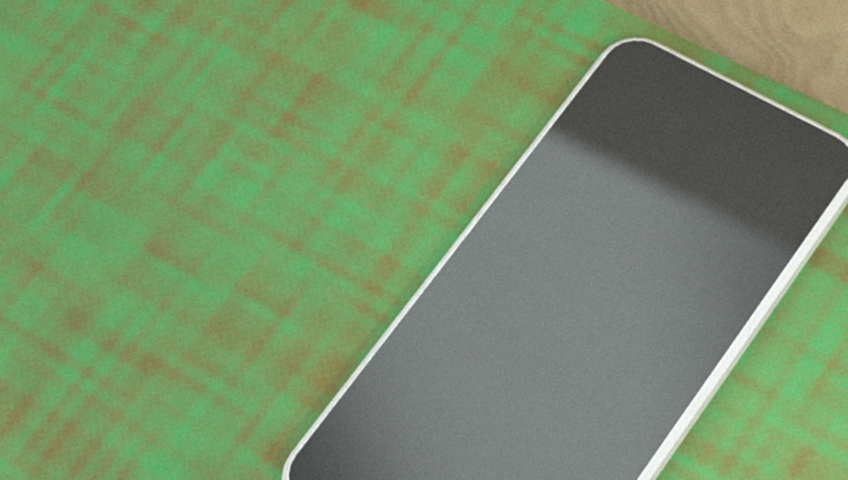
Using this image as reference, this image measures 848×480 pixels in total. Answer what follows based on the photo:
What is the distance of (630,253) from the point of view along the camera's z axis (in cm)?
48.0

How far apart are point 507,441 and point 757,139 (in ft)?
0.340

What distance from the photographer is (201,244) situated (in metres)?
0.507

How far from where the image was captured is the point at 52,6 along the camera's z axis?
0.551m

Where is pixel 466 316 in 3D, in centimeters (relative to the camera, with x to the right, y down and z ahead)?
(1.1, 1.9, 47.7)

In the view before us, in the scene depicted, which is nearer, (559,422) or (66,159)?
(559,422)

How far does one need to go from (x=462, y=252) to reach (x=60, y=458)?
0.114 metres

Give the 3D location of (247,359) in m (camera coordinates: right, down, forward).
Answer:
(-0.045, 0.031, 0.488)

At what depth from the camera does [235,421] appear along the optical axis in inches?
18.92

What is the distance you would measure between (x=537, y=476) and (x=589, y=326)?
41 mm

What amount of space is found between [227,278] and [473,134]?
7.6cm

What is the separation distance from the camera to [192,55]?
21.12 inches

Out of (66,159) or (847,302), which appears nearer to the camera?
(847,302)

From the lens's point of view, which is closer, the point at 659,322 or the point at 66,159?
the point at 659,322

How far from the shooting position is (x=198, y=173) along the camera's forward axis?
517 mm

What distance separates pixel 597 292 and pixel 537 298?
15mm

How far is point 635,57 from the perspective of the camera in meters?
0.507

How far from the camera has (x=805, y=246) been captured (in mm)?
475

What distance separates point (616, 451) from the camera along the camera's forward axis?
45.5 centimetres

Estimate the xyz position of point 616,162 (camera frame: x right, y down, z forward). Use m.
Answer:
(0.050, -0.020, 0.493)

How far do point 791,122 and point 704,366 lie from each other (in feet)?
0.238
